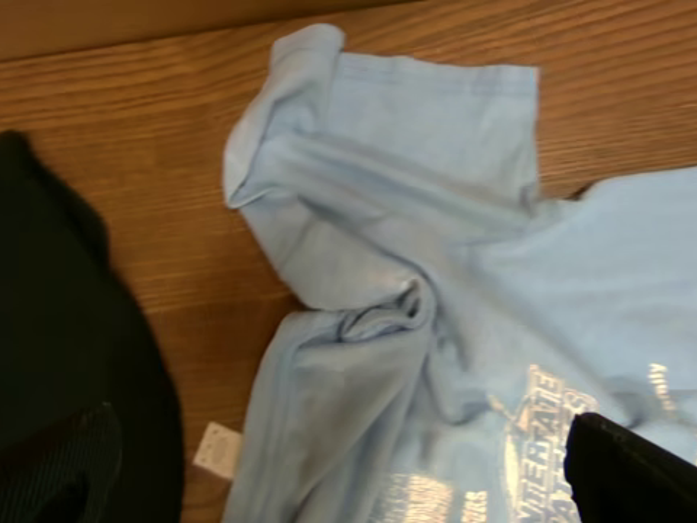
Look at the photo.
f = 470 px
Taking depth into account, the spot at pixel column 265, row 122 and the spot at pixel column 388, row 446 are 19.3 cm apart.
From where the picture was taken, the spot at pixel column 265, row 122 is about 25.9 cm away.
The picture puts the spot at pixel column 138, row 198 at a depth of 28.2 cm.
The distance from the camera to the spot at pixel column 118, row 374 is 26.7 cm.
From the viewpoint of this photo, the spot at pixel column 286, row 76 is 25.9 cm away.
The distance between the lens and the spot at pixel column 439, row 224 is 27.1 cm.
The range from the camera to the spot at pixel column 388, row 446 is 26.6 cm.
